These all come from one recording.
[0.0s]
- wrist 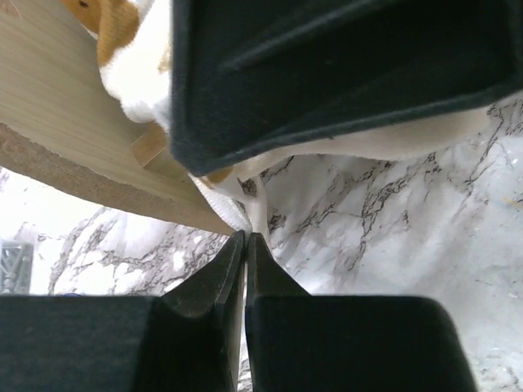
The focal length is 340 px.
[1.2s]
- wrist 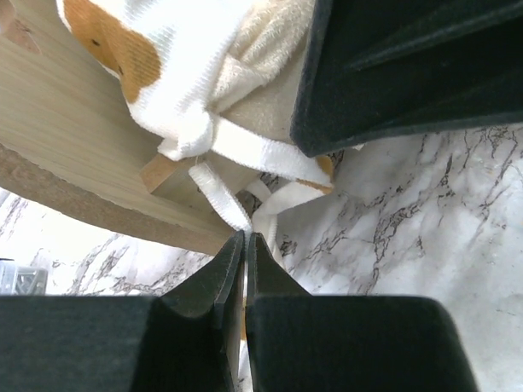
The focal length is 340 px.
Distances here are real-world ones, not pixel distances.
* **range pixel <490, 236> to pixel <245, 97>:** 16.1 centimeters.
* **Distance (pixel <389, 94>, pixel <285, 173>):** 4.5 centimeters.
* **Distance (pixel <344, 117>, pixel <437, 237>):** 14.0 centimeters.
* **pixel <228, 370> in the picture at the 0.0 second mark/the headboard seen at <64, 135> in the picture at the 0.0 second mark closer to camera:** Pixel <228, 370> in the picture at the 0.0 second mark.
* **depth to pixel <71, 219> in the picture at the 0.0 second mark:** 33.0 centimeters.
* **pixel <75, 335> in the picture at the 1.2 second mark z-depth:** 3.1 centimeters.
